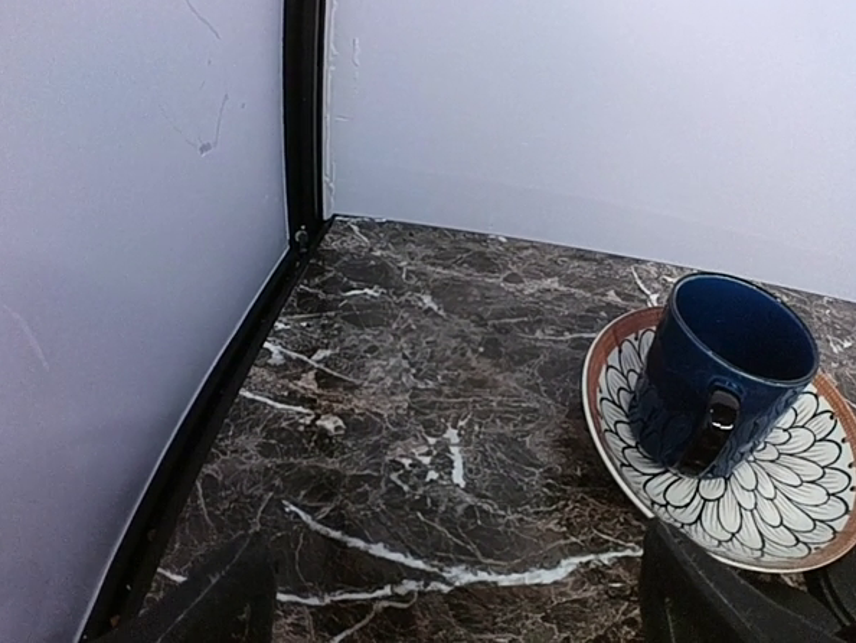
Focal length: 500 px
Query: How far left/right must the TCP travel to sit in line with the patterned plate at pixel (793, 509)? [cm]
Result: Approximately 20.0cm to the right.
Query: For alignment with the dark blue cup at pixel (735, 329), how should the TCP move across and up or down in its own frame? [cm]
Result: Move 16.7cm to the right and 3.4cm down.
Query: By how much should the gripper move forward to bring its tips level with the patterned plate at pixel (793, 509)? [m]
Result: Approx. 0.091m.
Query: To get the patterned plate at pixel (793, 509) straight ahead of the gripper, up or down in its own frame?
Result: Move the gripper down.
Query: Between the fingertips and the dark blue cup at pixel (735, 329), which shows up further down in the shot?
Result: In the shot, the fingertips appear further down.
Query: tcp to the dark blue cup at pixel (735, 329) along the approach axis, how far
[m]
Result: 0.166m or so.
